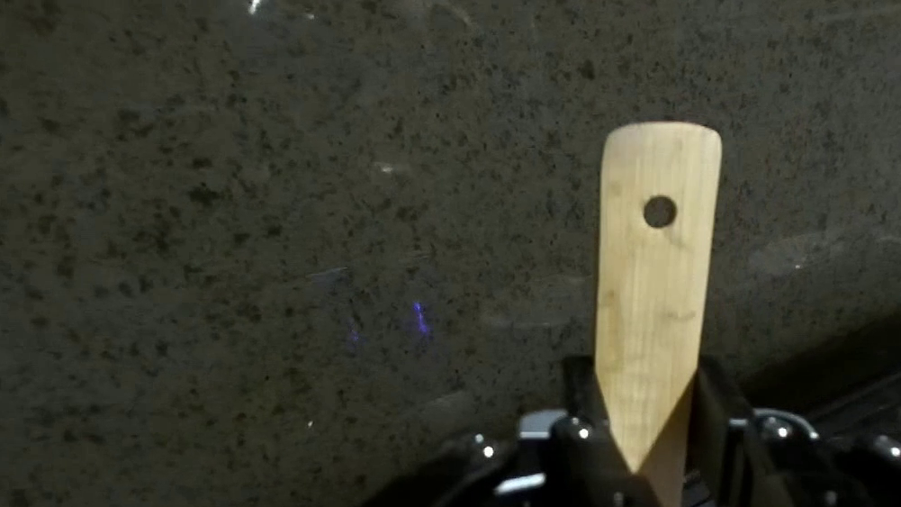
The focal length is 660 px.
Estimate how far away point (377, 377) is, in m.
0.39
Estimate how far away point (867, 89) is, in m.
0.52
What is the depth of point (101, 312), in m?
0.31
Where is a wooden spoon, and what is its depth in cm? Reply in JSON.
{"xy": [657, 289], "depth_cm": 15.1}
